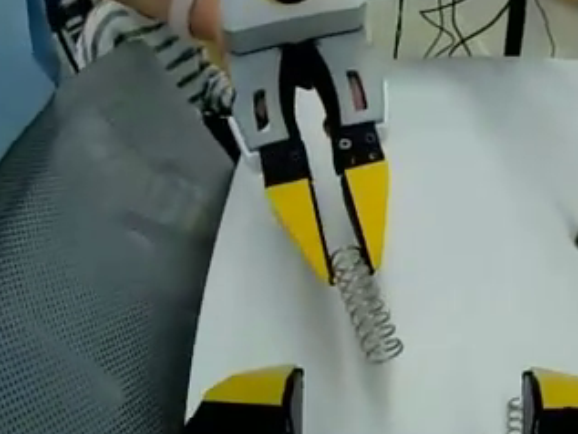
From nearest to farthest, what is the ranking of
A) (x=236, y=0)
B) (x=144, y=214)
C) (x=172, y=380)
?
1. (x=236, y=0)
2. (x=172, y=380)
3. (x=144, y=214)

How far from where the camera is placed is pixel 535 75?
18.03 inches

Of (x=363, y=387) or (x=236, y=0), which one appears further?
(x=363, y=387)

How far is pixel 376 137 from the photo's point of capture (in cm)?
17.4

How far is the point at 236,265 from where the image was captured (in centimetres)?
30.4

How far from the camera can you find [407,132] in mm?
393

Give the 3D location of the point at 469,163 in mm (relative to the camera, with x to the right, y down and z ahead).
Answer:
(170, -52, 336)

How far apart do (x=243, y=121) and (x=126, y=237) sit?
0.156m

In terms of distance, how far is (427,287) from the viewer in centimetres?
25.0

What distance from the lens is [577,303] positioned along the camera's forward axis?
0.673 ft

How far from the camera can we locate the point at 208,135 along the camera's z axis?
39.5 centimetres

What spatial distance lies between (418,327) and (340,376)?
0.060 metres

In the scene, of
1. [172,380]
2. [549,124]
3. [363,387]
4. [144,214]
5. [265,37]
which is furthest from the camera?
[549,124]

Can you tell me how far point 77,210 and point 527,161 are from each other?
15.63 inches

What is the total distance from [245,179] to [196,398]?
218mm

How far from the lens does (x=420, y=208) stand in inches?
12.06

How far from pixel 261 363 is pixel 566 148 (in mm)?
361

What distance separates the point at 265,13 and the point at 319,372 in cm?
20.2

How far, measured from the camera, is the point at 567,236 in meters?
0.247

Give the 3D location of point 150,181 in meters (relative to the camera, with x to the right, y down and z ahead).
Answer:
(-0.123, -0.029, 0.322)

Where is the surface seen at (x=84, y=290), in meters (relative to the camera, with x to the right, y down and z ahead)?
(-0.143, 0.048, 0.235)

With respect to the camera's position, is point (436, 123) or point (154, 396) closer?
point (154, 396)

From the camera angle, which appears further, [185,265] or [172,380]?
[185,265]
